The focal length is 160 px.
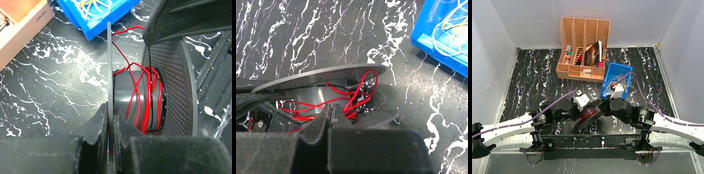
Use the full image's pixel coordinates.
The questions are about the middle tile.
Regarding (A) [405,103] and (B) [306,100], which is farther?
(A) [405,103]

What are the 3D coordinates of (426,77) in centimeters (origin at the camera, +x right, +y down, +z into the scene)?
(13.4, -1.7, 29.3)

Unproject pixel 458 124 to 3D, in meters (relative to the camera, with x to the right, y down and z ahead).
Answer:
(0.173, 0.061, 0.268)

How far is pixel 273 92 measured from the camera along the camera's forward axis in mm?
169

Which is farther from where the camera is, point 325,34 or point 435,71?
point 325,34

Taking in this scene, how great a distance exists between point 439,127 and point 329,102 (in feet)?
0.653

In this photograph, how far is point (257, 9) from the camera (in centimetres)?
49.0

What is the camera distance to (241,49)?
1.622 ft

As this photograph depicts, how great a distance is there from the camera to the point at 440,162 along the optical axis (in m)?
0.268

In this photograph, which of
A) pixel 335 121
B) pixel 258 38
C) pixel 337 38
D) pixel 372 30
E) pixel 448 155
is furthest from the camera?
pixel 258 38

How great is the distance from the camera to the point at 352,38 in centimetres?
35.5

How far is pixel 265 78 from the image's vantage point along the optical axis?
17.26 inches

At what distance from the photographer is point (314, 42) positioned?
1.284 feet

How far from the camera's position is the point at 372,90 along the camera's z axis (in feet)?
1.059

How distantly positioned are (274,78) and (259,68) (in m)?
0.076

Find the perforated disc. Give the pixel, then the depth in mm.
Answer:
(324, 77), 174 mm

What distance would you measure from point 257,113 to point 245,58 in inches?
7.49

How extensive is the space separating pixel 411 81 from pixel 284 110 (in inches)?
12.19
